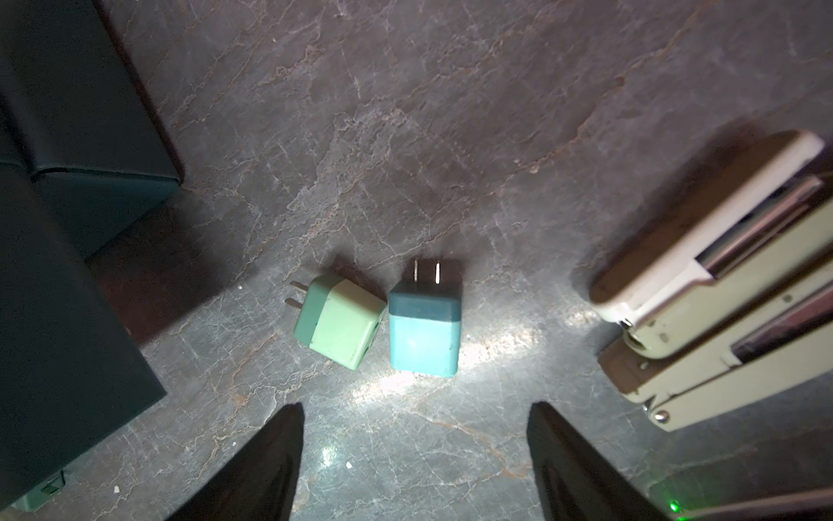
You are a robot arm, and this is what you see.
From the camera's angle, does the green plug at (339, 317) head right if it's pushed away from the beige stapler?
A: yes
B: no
B
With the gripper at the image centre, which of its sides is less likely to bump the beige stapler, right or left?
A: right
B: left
B
